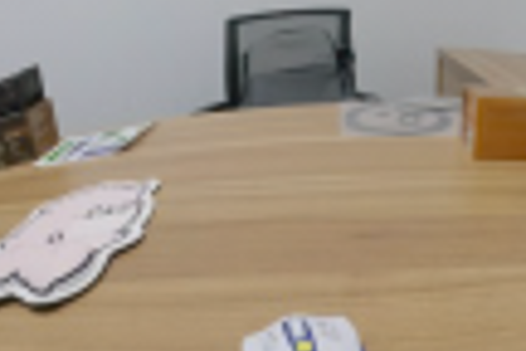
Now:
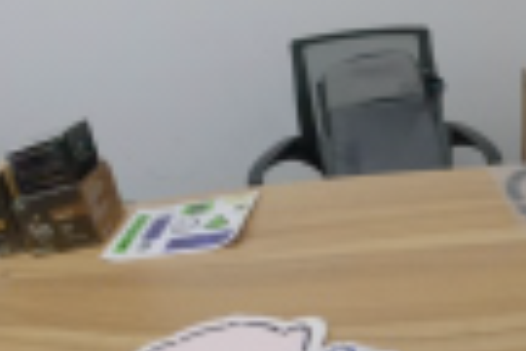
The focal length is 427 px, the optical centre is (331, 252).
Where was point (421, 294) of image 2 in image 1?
[236, 168]
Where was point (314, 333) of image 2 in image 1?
[148, 187]
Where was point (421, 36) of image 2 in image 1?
[343, 16]
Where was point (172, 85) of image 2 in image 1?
[126, 57]
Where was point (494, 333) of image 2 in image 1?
[275, 186]
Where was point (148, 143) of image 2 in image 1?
[101, 110]
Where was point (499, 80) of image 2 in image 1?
[423, 62]
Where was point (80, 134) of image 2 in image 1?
[32, 75]
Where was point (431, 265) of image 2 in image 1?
[253, 154]
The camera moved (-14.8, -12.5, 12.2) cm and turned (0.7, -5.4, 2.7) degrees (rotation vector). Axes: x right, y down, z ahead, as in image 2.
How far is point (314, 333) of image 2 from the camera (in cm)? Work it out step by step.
In image 1: (148, 187)
Lens distortion: too large to triangulate
Depth by eye ≈ 33.9 cm
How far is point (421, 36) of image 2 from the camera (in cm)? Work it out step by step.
In image 1: (343, 16)
Lens distortion: too large to triangulate
Depth by eye ≈ 113.0 cm
